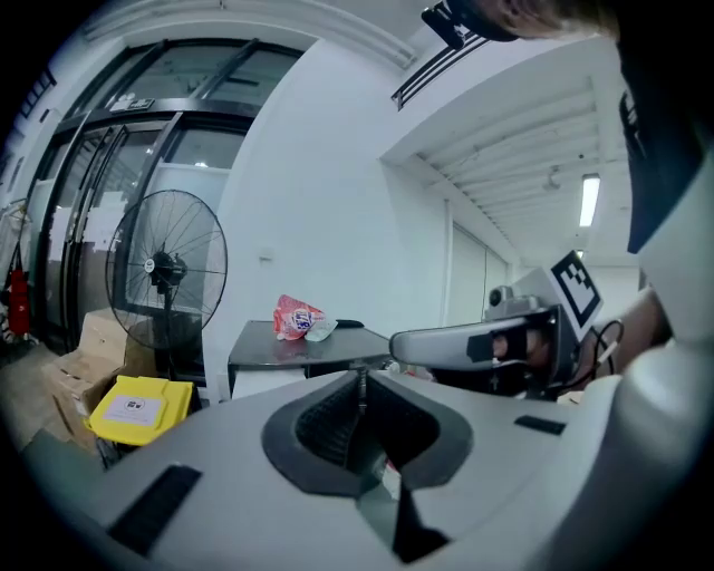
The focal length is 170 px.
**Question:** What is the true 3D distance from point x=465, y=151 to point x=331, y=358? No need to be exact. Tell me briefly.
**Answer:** It comes to 89 in.

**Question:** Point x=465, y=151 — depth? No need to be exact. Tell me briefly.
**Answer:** I'd estimate 53 in.

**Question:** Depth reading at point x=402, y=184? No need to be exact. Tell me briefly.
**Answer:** That's 63 in.

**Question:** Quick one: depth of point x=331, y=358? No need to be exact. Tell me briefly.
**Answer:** Depth: 19 in.

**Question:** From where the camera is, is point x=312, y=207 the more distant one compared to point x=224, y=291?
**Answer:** yes

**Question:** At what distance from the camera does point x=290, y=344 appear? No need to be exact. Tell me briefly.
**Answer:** Around 21 in.

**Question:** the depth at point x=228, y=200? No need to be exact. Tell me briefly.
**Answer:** Depth: 35 in.

